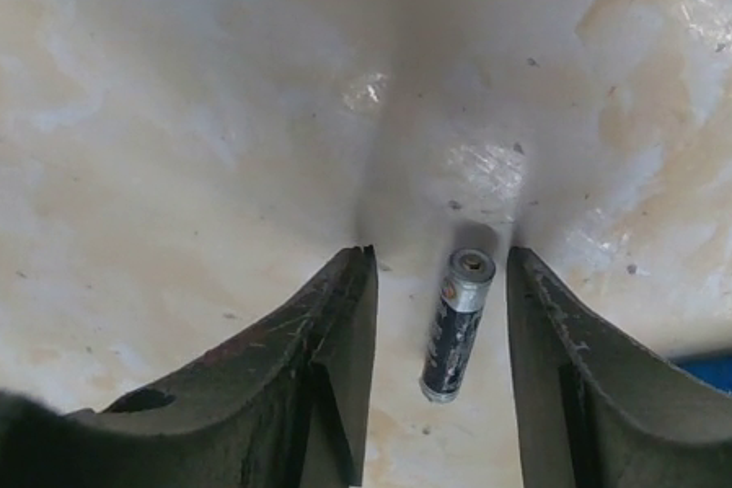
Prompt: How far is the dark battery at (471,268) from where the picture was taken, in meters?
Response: Estimated at 0.149 m.

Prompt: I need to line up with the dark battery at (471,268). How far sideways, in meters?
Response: 0.007 m to the right to line up with the dark battery at (471,268).

